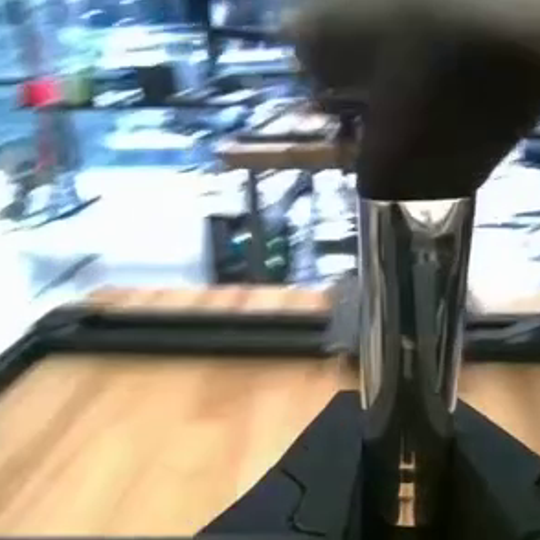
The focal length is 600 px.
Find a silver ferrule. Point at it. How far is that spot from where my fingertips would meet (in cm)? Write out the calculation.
Where the fingertips would meet: pixel (398, 422), depth ≈ 11.0 cm
Silver ferrule: pixel (416, 232), depth ≈ 7.2 cm
Forward = object depth − fingertip depth = 7.2 − 11.0 = -3.8 cm
Right of the fingertips ≈ -0.1 cm
Down from the fingertips ≈ -2.9 cm
Total distance = √(forward² + right² + down²) = √((-3.8)² + (-0.1)² + (-2.9)²) = 4.8 cm
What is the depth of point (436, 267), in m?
0.074
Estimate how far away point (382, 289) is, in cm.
7.6
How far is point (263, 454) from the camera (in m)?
0.454
